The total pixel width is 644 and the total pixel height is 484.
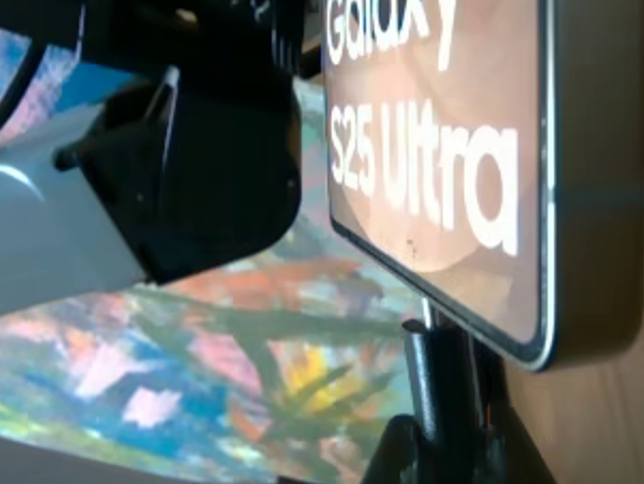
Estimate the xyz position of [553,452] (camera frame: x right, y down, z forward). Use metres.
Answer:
(0.142, 0.130, 0.417)

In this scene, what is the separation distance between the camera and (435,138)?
62mm

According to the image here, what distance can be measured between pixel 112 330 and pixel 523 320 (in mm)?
1213

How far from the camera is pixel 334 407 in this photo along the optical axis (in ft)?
4.35

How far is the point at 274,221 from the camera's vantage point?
8.99 inches

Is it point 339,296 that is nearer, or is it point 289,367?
point 339,296

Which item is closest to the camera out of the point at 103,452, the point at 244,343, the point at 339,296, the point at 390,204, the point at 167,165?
the point at 390,204

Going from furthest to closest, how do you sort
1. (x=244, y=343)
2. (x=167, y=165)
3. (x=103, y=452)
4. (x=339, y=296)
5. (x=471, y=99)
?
(x=103, y=452), (x=244, y=343), (x=339, y=296), (x=167, y=165), (x=471, y=99)

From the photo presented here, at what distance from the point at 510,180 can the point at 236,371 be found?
4.083 ft

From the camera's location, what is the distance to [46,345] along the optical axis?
48.72 inches

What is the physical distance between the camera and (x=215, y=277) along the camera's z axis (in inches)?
43.02

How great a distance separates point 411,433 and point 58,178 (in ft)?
0.60

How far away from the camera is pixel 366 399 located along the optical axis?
51.01 inches

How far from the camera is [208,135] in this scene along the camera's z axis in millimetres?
215

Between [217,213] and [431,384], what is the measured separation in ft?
0.49

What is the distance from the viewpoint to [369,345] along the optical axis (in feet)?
3.90

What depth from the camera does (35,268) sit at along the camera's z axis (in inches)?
9.90

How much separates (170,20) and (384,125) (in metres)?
0.17

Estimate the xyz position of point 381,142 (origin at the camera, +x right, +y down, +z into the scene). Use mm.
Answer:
(7, -12, 80)

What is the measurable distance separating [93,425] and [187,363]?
0.28 m

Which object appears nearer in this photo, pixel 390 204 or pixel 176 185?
pixel 390 204

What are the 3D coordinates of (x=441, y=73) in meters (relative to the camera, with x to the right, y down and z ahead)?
(0.011, -0.015, 0.060)

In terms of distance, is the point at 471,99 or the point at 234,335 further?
the point at 234,335
